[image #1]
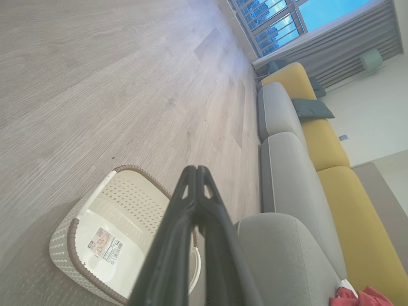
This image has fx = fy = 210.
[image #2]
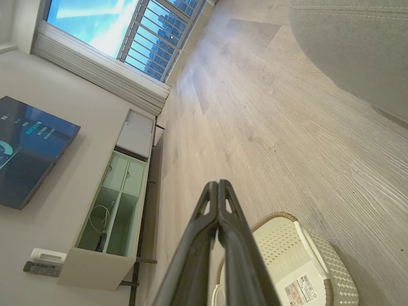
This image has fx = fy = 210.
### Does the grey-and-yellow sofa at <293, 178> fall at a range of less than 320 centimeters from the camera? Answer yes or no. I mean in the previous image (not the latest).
Yes

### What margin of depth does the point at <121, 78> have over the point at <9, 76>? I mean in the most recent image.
By about 96 centimeters.

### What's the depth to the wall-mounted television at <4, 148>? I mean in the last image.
The camera is 168 centimeters from the wall-mounted television at <4, 148>.

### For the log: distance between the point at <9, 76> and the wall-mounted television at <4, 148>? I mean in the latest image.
Somewhere around 153 centimeters.

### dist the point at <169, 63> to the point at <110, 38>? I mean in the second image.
It's about 101 centimeters.

